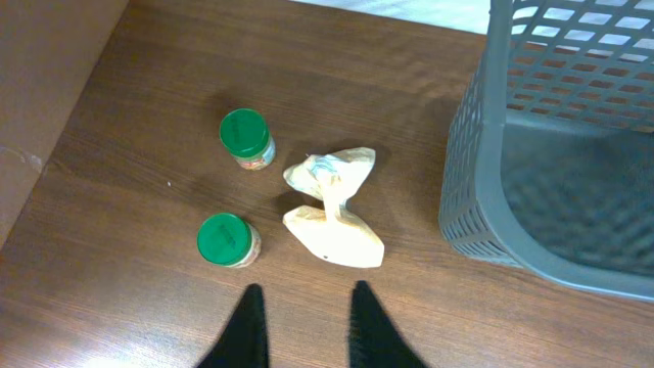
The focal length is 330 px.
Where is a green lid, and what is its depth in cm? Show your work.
Pixel: (223, 234)
Edges: (197, 239), (250, 239)
Size in the image = 250 - 197 = 53 px
Real size ≈ 6.7 cm
Distance = focal length * real size / size in the image = 330 * 6.7 / 53 = 41.7 cm
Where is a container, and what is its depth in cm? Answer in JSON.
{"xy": [548, 192], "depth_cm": 48.0}
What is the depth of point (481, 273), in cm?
47.7
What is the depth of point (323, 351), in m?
0.454
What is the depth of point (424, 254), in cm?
48.8
